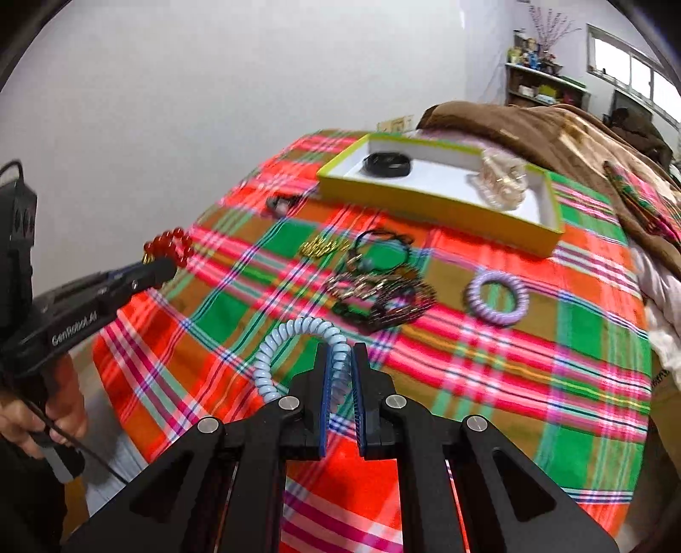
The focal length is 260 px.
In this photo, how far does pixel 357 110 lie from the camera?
3.187 feet

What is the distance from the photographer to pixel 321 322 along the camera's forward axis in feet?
0.451

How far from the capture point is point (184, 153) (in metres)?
0.688

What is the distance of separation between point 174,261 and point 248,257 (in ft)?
0.319

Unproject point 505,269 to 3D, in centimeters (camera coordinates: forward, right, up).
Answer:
(20.1, 15.0, 1.5)

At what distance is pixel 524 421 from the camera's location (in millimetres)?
123

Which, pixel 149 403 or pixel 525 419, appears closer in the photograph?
pixel 525 419

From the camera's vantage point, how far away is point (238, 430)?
2.57 inches

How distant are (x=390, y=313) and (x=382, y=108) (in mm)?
1212

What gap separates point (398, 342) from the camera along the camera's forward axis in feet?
0.585

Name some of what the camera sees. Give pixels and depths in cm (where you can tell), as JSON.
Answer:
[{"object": "yellow box", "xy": [430, 204], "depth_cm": 23.9}, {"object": "purple coil tie", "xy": [496, 298]}, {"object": "gold chain", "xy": [321, 247]}, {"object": "black band", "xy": [387, 164]}, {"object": "pale blue coil tie", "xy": [294, 340]}]

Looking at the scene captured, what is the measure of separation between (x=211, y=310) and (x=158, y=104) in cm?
80.0

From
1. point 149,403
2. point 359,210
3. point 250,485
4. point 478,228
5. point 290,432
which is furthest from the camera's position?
point 359,210

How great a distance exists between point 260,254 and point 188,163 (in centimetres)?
74.0

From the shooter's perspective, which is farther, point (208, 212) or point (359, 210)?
point (208, 212)

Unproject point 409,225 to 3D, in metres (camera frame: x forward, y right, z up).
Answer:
(0.254, 0.072, 0.061)

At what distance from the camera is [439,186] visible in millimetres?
292

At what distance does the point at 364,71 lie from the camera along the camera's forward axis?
849 mm
